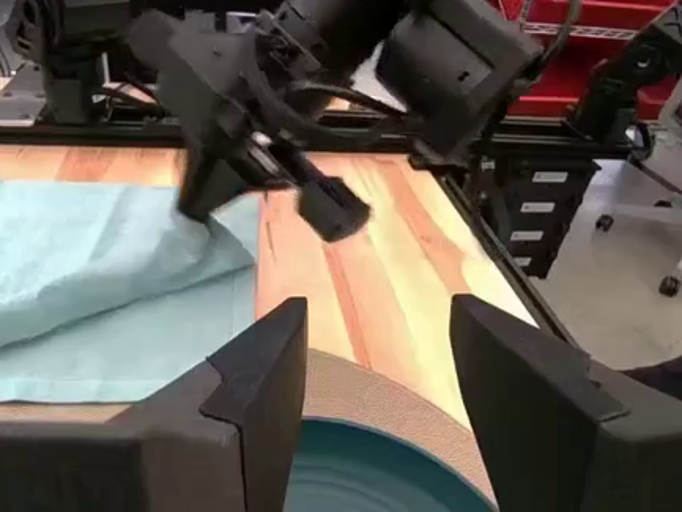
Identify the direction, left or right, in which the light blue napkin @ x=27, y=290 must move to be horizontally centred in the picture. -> right
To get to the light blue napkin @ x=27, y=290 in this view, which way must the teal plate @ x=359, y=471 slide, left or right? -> left
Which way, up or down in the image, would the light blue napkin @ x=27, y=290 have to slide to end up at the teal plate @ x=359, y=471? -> down
